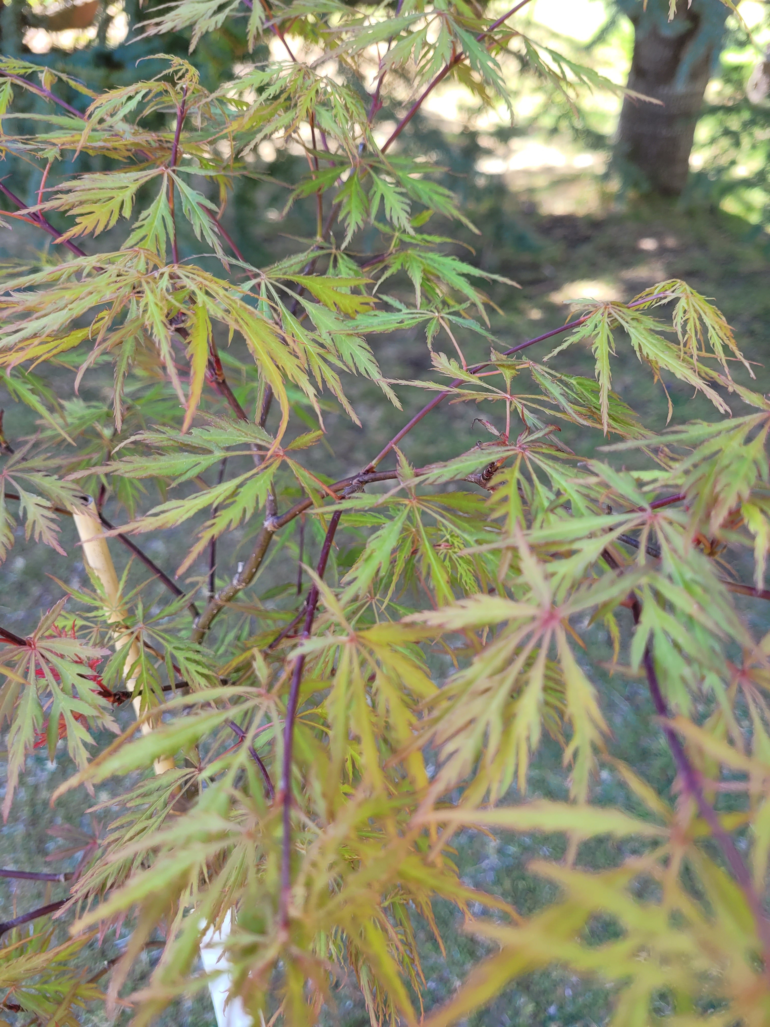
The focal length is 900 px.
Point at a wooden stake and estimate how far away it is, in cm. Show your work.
Pixel: (116, 607)
Edges: (89, 496), (163, 771)
Span in the image = √((163 - 89)² + (771 - 496)²) = 285 px
Physical span ≈ 23.3 cm
Distance from the camera = focal length × physical span / span in the image = 900 × 23.3 / 285 = 73.6 cm
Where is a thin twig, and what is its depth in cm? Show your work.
Pixel: (292, 717)
Edges: (282, 926), (338, 510)
Span in the image = √((338 - 282)² + (926 - 510)²) = 420 px
Physical span ≈ 19.7 cm
Distance from the camera = focal length × physical span / span in the image = 900 × 19.7 / 420 = 42.2 cm
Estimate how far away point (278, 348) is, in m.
0.508
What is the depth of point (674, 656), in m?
0.409
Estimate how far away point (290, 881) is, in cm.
38.1
